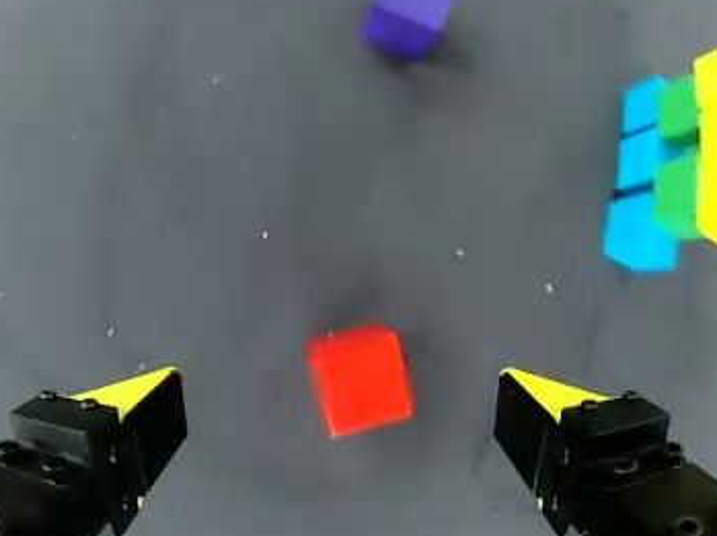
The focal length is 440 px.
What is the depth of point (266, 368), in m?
0.16
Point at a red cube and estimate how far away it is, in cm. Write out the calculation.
Position in the image: (358, 378)
Endpoints: (315, 389), (408, 370)
Size in the image = √((408 - 315)² + (389 - 370)²) = 95 px
True size ≈ 3.1 cm
Distance from the camera = focal length × true size / size in the image = 440 × 3.1 / 95 = 14.4 cm
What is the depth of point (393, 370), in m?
0.14
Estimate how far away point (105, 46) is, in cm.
16.4
